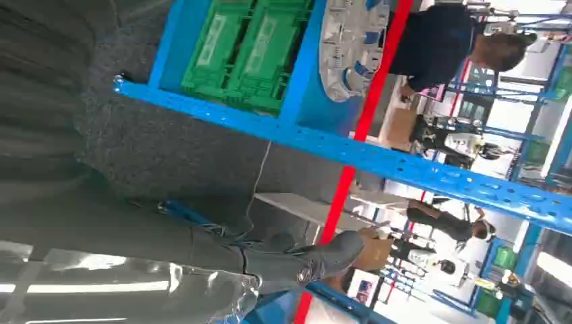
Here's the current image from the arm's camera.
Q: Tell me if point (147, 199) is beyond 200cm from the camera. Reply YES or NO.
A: NO
